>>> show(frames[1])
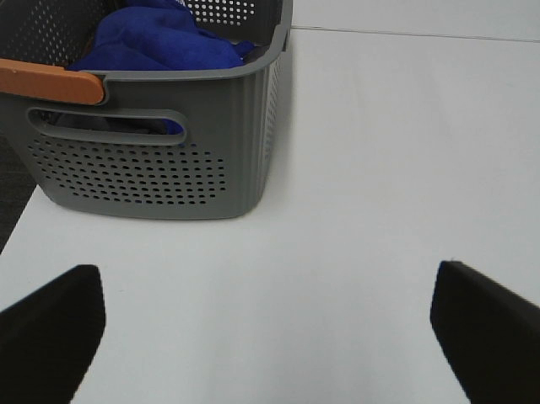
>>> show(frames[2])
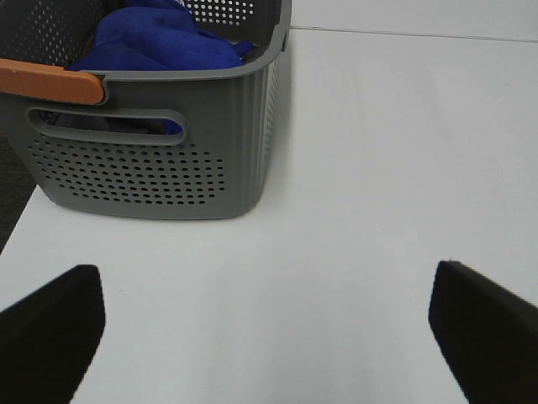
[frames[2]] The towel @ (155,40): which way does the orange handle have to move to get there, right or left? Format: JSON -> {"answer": "right"}
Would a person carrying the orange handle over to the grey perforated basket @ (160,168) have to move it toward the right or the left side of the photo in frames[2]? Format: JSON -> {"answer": "right"}
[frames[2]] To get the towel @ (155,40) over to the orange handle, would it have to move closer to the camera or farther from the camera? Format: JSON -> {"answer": "closer"}
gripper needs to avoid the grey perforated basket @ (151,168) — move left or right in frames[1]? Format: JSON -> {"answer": "right"}
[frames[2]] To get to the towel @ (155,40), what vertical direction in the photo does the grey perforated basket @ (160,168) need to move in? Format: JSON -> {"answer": "up"}
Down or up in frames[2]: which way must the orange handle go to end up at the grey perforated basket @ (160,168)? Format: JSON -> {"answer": "down"}
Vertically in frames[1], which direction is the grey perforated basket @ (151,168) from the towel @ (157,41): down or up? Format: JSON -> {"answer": "down"}
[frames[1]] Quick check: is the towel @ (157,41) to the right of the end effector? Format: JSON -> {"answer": false}
